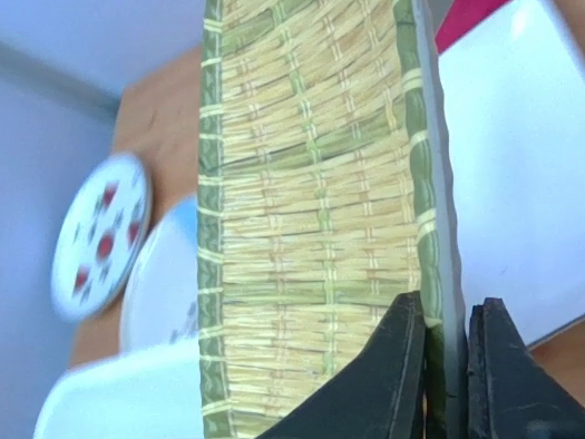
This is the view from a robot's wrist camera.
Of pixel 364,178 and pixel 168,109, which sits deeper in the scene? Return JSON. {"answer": "pixel 168,109"}
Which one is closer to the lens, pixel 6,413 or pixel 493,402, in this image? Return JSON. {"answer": "pixel 493,402"}
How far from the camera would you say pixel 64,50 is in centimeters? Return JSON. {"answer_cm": 100.1}
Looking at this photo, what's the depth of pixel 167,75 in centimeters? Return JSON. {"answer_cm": 97.5}
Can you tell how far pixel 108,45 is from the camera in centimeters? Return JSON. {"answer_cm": 97.7}
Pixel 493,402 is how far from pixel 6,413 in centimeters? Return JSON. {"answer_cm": 94.0}
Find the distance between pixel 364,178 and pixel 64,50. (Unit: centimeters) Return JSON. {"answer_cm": 88.7}
